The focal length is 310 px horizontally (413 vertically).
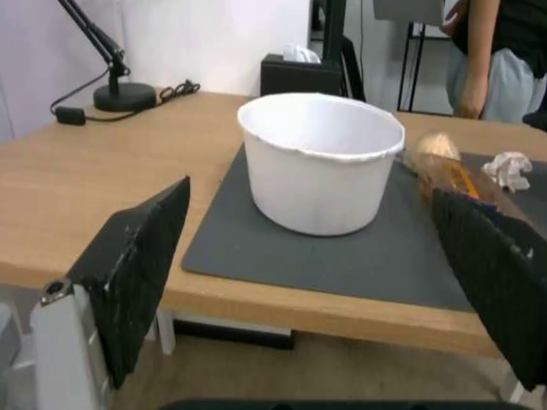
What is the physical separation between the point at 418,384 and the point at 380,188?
103.5 cm

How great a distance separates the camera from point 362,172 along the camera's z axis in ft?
1.145

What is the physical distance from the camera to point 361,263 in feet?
1.178

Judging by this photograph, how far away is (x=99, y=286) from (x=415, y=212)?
1.450 feet

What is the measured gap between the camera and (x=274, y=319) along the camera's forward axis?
0.326m

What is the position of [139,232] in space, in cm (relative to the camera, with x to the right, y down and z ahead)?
(-3.9, 0.6, 9.2)

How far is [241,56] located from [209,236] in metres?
0.608

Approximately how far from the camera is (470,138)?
0.714 metres

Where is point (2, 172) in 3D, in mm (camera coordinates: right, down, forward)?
(-426, -39, 504)

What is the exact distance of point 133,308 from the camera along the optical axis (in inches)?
3.47

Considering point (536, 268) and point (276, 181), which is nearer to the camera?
point (536, 268)

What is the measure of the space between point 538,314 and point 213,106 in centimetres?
81.0

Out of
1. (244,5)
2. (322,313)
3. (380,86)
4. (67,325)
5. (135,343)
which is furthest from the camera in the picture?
(380,86)

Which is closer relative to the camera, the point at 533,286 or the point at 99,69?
the point at 533,286

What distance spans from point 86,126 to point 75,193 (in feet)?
0.807

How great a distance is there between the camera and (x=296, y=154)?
341mm

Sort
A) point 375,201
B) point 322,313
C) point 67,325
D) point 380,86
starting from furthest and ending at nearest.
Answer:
point 380,86 → point 375,201 → point 322,313 → point 67,325

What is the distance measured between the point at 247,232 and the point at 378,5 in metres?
2.068

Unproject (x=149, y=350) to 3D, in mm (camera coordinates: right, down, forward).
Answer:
(-489, 429, 1255)

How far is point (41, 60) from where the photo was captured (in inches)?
37.08

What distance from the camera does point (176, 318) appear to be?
4.261 feet

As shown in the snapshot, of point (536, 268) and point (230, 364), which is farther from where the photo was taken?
point (230, 364)

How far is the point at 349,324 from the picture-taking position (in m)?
0.312
